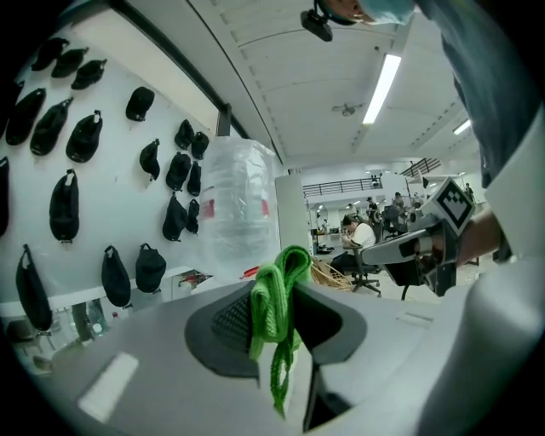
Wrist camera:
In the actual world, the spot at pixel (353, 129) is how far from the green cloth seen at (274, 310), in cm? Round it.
315 cm or so.
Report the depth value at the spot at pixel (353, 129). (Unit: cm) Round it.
The depth is 203 cm.
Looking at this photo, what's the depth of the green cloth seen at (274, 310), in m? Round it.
0.09 m from the camera.
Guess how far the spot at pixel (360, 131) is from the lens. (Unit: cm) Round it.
200 cm from the camera.
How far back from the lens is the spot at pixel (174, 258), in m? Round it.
0.68 m or so.
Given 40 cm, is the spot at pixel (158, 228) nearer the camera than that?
No.
